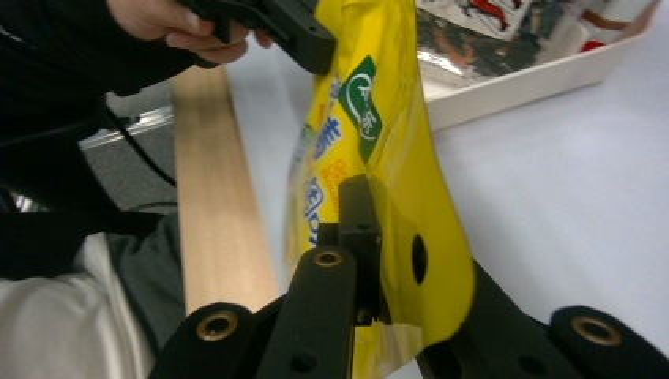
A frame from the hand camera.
Query: Am I right that the point at <414, 307> is closer to the camera than the point at <71, 157>, or not?
A. Yes B. No
Result: A.
Query: does the camera sit more than 80 centimeters from the point at <177, 95>
A. No B. Yes
Result: A.
Query: How far away does the point at <390, 296> sit from the point where this was shot?
A. 17.1 centimeters B. 7.9 centimeters
Result: B.
